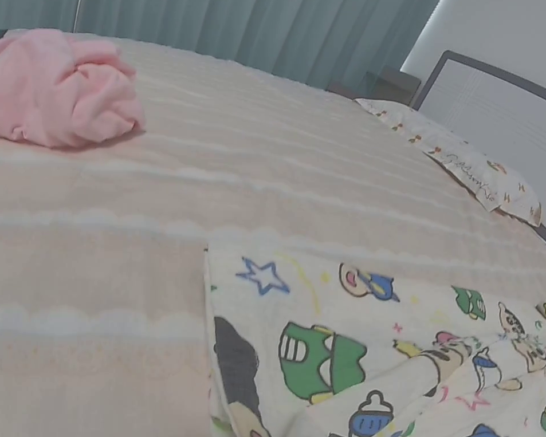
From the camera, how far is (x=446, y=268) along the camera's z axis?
0.913 ft

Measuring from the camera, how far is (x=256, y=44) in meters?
1.40

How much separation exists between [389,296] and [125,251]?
164mm

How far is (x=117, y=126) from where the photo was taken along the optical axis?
26.5 centimetres

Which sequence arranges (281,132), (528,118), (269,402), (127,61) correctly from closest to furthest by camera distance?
1. (269,402)
2. (281,132)
3. (127,61)
4. (528,118)

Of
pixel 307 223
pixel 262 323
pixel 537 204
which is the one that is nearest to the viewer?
pixel 262 323

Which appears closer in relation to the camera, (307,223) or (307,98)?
(307,223)

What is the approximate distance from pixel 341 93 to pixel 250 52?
533mm

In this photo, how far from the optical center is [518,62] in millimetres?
935

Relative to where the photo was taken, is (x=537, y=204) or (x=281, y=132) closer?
(x=281, y=132)

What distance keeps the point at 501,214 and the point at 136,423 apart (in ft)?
2.90

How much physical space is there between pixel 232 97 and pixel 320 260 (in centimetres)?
48.4

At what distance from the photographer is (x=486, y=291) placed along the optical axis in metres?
0.27

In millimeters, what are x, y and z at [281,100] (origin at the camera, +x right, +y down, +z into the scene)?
(14, -283, 712)

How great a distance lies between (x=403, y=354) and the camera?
139mm

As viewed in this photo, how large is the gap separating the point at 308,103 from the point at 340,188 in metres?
0.54

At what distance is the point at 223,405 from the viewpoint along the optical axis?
0.10 m

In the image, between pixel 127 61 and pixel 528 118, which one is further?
pixel 528 118

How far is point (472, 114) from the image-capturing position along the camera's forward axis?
1095mm

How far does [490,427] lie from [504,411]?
0.88 inches

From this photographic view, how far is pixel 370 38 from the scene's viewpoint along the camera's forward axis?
154.3 cm

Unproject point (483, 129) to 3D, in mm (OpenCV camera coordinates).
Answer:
(832, -408, 1038)

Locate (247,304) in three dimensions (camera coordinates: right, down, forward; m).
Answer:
(-0.012, 0.039, 0.133)
